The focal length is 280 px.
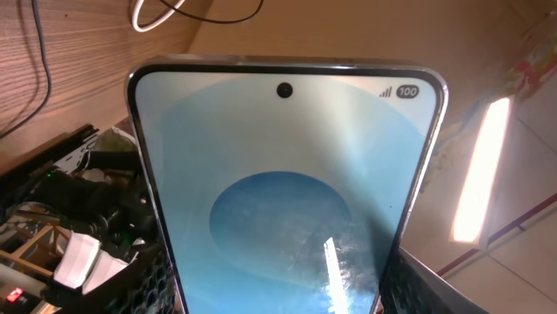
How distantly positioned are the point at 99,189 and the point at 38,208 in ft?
0.305

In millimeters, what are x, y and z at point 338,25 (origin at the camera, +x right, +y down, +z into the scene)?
(162, -362, 769)

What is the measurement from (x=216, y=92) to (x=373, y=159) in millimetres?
41

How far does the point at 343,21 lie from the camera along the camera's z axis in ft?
2.498

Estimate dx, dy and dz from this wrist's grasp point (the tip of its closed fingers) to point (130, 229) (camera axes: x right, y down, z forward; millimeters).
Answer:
(-242, 83, 361)

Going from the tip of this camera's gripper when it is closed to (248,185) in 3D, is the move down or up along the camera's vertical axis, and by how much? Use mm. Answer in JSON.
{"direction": "up", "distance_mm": 27}

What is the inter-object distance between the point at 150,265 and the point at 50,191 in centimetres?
49.2

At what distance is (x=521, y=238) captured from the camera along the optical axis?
2132 mm

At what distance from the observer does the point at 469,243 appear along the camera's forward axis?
226.9 cm

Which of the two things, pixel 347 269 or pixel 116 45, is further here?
pixel 116 45

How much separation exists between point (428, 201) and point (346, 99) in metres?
2.841

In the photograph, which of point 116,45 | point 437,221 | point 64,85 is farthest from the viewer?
point 437,221

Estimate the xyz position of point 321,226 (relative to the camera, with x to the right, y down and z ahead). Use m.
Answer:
(0.012, 0.019, 0.079)

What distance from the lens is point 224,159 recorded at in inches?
2.75

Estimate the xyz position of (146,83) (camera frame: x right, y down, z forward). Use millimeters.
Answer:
(-30, -17, 63)

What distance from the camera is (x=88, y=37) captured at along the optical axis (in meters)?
0.394

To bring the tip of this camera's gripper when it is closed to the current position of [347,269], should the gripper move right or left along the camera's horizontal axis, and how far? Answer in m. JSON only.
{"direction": "right", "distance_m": 0.022}

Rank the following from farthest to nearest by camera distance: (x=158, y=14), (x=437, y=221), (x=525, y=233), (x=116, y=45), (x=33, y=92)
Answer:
(x=437, y=221) → (x=525, y=233) → (x=158, y=14) → (x=116, y=45) → (x=33, y=92)

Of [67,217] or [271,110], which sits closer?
[271,110]

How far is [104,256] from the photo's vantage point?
0.502 m

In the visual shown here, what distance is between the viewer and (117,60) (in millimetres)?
509

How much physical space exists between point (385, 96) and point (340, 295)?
0.064 meters

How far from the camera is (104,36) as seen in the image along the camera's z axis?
0.427 metres

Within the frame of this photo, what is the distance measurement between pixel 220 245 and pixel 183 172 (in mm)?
25

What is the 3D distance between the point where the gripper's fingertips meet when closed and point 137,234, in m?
0.441

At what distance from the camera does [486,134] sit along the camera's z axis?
206.5 centimetres

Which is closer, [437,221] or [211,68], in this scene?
[211,68]
